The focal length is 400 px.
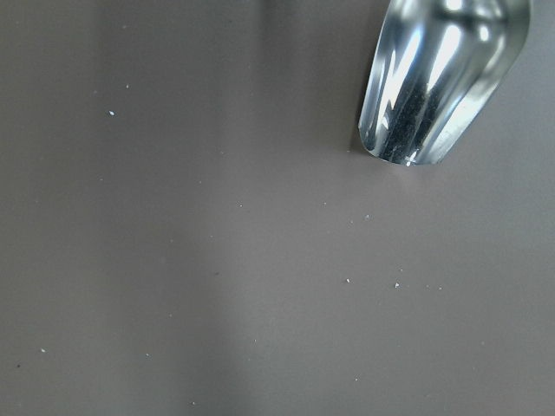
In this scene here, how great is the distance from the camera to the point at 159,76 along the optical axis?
301 millimetres

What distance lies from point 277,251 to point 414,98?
0.509 ft

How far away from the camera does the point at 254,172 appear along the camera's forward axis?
31.3 centimetres

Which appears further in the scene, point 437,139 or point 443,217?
point 443,217

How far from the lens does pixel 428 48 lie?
0.282 m

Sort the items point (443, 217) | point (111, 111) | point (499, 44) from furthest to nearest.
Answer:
point (443, 217) → point (111, 111) → point (499, 44)

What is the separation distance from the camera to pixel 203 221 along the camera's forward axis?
316 millimetres

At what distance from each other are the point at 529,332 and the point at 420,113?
214 millimetres

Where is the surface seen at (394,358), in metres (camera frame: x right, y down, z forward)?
(0.098, 0.128, 0.339)

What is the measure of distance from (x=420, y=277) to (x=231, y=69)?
0.224m

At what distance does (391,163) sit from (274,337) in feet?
0.560

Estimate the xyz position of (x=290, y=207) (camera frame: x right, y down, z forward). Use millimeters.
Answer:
(9, 1, 318)

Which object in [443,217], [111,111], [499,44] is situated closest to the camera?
[499,44]

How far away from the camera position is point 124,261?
31.8cm

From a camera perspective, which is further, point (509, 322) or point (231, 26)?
point (509, 322)

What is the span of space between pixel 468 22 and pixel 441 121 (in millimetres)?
68

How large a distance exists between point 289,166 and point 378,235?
0.091 meters

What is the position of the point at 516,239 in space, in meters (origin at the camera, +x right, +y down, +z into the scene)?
(0.196, 0.027, 0.330)

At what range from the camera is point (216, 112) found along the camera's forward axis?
1.005 ft

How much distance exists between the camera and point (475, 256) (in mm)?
330

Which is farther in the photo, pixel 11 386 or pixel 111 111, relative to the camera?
pixel 11 386

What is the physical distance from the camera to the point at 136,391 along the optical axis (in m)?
0.333

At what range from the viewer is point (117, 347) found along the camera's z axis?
0.327 meters
